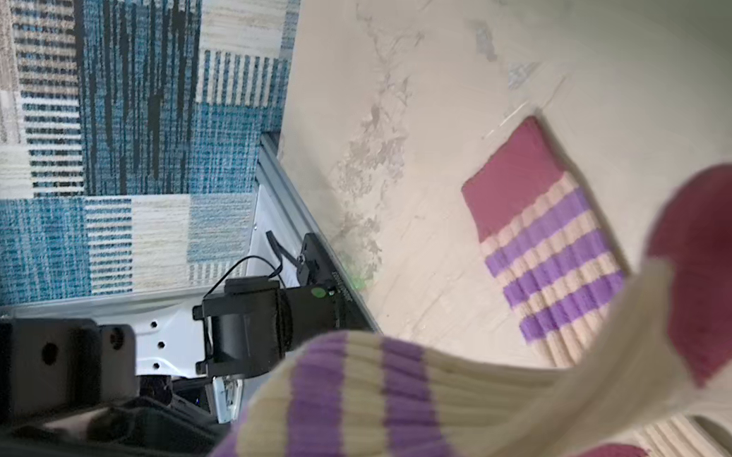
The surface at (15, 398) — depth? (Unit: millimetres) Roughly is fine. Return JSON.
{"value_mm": 130}
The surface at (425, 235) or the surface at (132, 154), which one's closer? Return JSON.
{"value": "surface at (425, 235)"}
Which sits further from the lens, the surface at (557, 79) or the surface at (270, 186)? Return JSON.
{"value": "surface at (270, 186)"}
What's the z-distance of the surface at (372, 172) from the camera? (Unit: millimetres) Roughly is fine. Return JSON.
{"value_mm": 453}
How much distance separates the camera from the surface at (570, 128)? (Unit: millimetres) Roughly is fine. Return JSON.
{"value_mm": 271}
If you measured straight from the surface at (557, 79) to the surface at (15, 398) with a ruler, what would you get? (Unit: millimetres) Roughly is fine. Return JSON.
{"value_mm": 283}
